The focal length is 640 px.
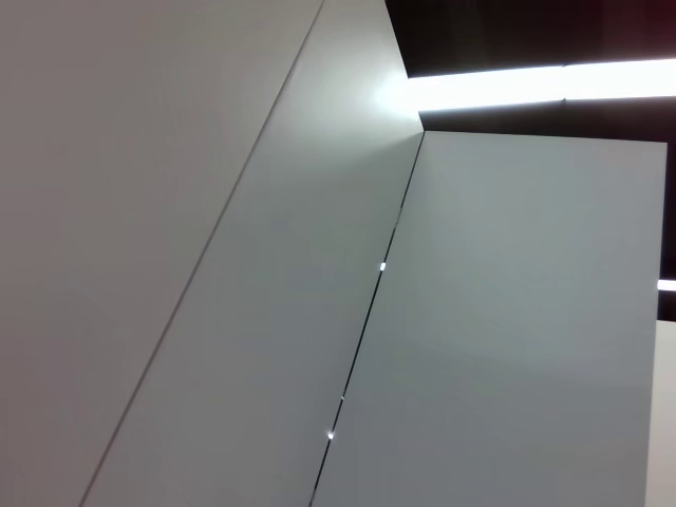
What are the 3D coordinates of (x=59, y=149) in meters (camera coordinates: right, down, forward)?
(-0.190, -0.075, 0.454)

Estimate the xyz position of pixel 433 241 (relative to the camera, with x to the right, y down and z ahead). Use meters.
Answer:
(0.171, -0.025, 1.071)

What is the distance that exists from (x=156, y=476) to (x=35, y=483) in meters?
0.14

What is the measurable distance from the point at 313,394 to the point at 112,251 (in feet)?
1.41

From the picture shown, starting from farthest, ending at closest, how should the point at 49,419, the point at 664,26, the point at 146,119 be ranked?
the point at 664,26 → the point at 146,119 → the point at 49,419

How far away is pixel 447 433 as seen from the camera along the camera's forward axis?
2.866 feet

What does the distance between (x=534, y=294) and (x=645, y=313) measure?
145mm

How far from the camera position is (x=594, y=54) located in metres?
2.71

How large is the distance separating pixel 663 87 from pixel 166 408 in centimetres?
264.8

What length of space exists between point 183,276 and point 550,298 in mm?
565

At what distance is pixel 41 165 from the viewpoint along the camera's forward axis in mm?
442

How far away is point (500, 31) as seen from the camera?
109.36 inches

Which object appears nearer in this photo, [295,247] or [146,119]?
[146,119]

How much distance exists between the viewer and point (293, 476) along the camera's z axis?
2.720 ft

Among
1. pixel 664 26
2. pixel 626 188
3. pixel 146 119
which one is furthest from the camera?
pixel 664 26

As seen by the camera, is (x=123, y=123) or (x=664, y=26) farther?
(x=664, y=26)

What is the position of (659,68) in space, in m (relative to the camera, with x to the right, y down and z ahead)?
(1.286, -0.738, 2.543)

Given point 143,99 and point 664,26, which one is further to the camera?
point 664,26

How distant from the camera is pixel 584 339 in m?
0.88

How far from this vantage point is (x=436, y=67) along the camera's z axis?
10.305 feet

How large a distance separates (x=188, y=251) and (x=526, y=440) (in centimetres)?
50.8

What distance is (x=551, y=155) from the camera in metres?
1.07

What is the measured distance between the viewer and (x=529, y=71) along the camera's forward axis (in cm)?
283.0
